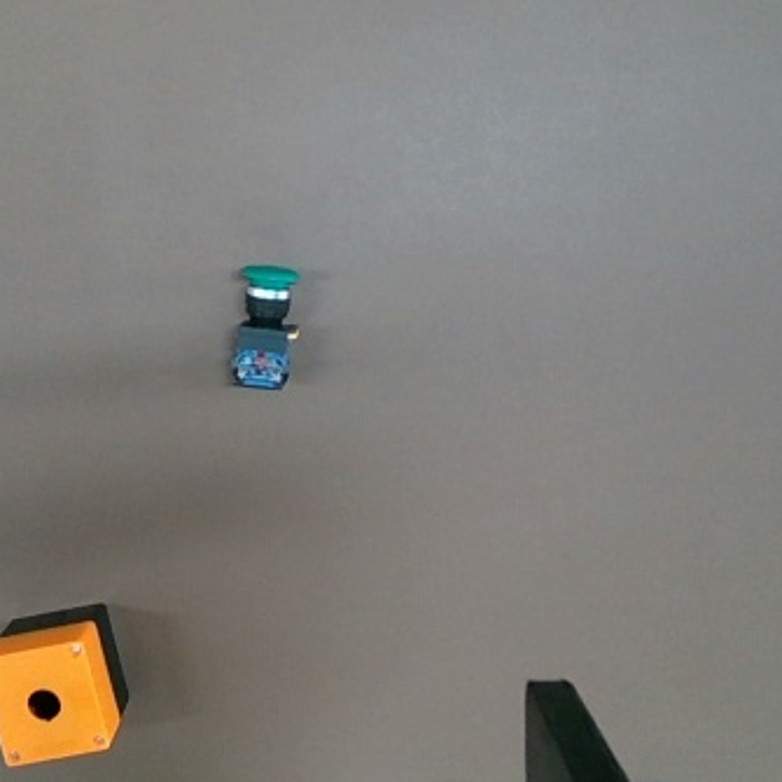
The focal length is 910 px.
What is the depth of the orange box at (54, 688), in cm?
62.1
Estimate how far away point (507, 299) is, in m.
0.609
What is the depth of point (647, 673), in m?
0.650
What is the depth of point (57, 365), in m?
0.621
